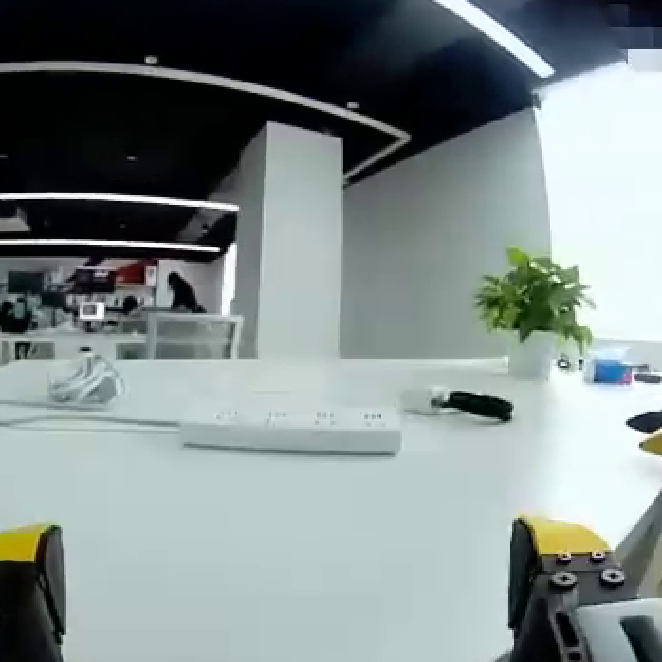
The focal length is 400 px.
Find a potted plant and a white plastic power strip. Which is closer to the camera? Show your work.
Potted plant: pixel (535, 300), depth ≈ 92.1 cm
White plastic power strip: pixel (338, 429), depth ≈ 34.9 cm
Comparison: 34.9 < 92.1
Answer: white plastic power strip
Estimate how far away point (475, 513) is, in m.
0.22
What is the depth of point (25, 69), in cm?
198.5
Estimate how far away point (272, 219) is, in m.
3.09
